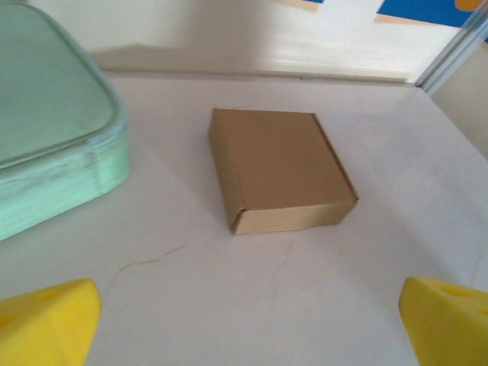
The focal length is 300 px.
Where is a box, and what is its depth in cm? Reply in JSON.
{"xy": [284, 178], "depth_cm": 34.8}
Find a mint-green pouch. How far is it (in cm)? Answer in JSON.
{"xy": [65, 156], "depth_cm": 25.0}
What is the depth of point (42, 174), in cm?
24.5
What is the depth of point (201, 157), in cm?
39.9
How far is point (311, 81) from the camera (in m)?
0.610
